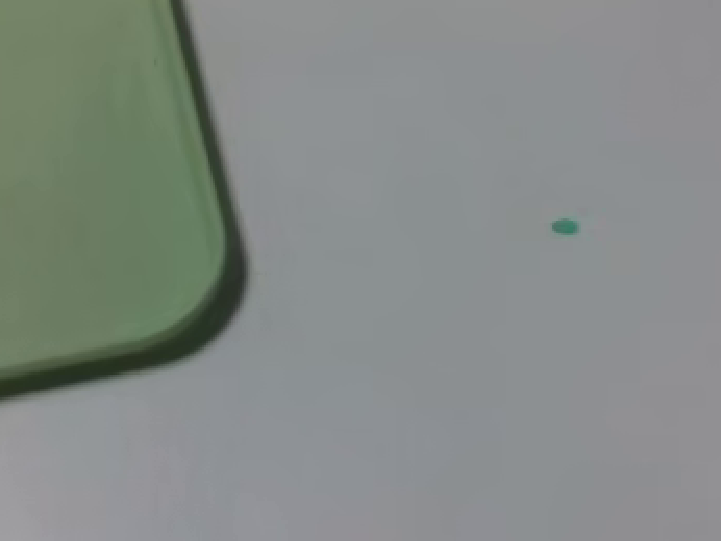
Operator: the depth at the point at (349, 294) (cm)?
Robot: Around 38.7 cm.
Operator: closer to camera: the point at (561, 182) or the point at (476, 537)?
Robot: The point at (476, 537), it seems.
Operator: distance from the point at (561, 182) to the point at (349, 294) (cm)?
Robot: Looks like 8.2 cm.
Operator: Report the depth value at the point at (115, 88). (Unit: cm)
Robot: Looks like 41.6 cm.
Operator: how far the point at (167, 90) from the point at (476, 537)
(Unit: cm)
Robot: About 17.7 cm apart.
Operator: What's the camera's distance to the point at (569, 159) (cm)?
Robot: Its depth is about 41.6 cm.
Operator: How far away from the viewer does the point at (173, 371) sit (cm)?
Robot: Approximately 37.1 cm.
